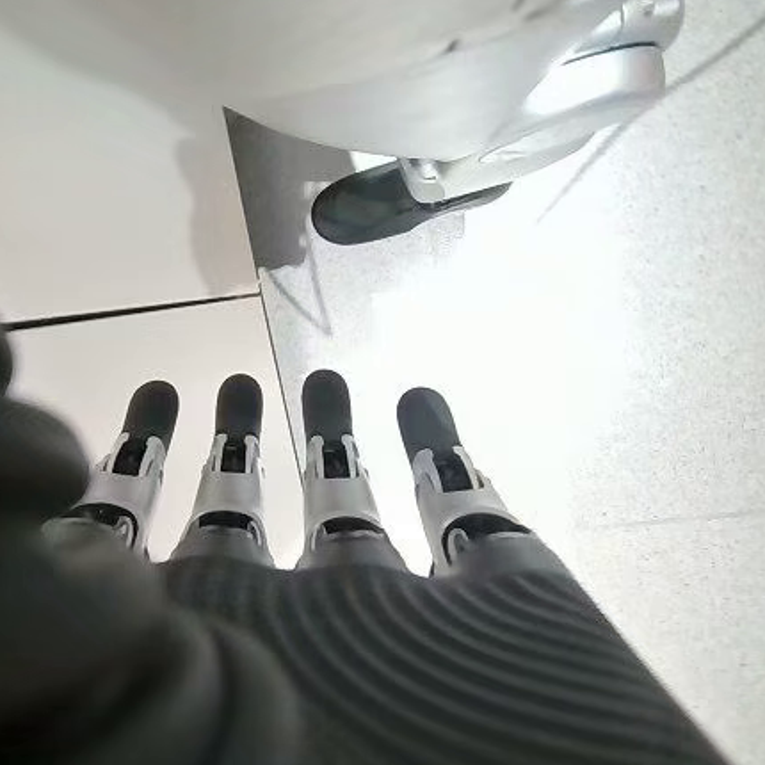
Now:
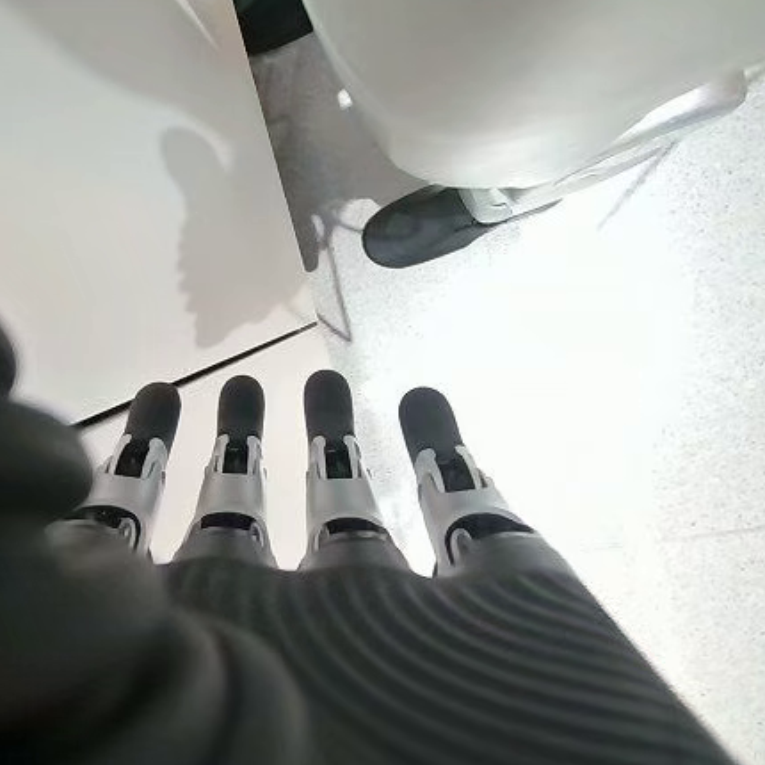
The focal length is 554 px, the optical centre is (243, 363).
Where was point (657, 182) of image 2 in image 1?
[594, 181]
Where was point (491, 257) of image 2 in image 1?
[436, 244]
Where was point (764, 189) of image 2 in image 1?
[692, 195]
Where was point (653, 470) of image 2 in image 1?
[571, 460]
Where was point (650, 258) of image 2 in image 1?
[582, 255]
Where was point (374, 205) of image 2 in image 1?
[322, 181]
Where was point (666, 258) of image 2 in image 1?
[597, 256]
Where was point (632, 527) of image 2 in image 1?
[548, 514]
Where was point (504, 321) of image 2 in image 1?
[443, 308]
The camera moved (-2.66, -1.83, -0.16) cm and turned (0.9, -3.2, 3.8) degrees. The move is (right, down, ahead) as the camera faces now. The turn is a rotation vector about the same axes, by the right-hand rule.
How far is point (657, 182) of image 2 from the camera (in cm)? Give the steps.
Match in image 1: (594, 181)
Lens distortion: too large to triangulate
Depth ≈ 48.2 cm
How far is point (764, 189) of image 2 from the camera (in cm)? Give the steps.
Match in image 1: (692, 195)
Lens distortion: too large to triangulate
Depth ≈ 45.9 cm
